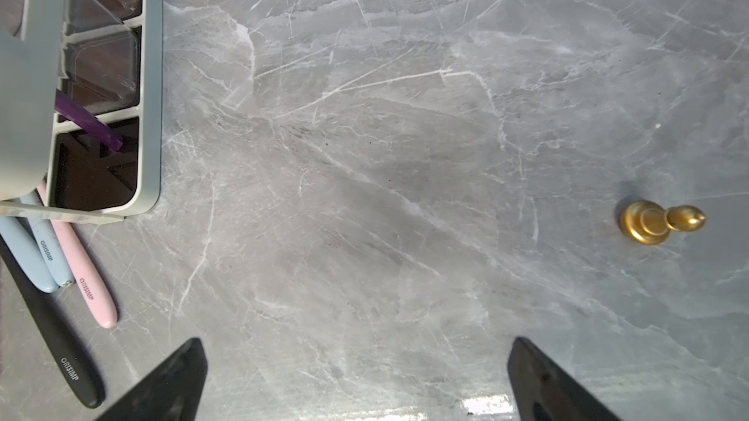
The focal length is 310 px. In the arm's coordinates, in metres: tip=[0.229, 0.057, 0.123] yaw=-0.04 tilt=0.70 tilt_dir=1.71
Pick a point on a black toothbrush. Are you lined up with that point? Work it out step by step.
Black toothbrush: pixel (57, 338)
Going straight down, the gripper lands at: (383, 301)
Offset right in the picture ≈ -0.235 m
Offset up in the picture ≈ -0.028 m
Picture right, in the arm's axes = (cos(yaw), sin(yaw)) = (cos(-0.04), sin(-0.04)) = (0.999, -0.040)
Picture up, in the arm's axes = (-sin(yaw), cos(yaw)) = (0.040, 0.999)
Move = offset right * picture right + offset up * picture up = -0.235 * (0.999, -0.040) + (-0.028) * (0.040, 0.999) = (-0.236, -0.019) m
Goal = tip + move = (0.229, 0.057) + (-0.236, -0.019) = (-0.007, 0.038) m
Length of the move = sqrt((-0.236)^2 + (-0.019)^2) = 0.237 m
Lined up (within 0.02 m)? 0.237 >= 0.02, so no
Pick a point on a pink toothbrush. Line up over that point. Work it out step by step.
Pink toothbrush: pixel (88, 277)
Going straight down, the gripper lands at: (383, 301)
Offset right in the picture ≈ -0.218 m
Offset up in the picture ≈ 0.011 m
Picture right, in the arm's axes = (cos(yaw), sin(yaw)) = (cos(-0.04), sin(-0.04)) = (0.999, -0.040)
Picture up, in the arm's axes = (-sin(yaw), cos(yaw)) = (0.040, 0.999)
Move = offset right * picture right + offset up * picture up = -0.218 * (0.999, -0.040) + 0.011 * (0.040, 0.999) = (-0.217, 0.020) m
Goal = tip + move = (0.229, 0.057) + (-0.217, 0.020) = (0.012, 0.077) m
Length of the move = sqrt((-0.217)^2 + 0.020^2) = 0.218 m
Lined up already (within 0.02 m)? 0.218 >= 0.02, so no
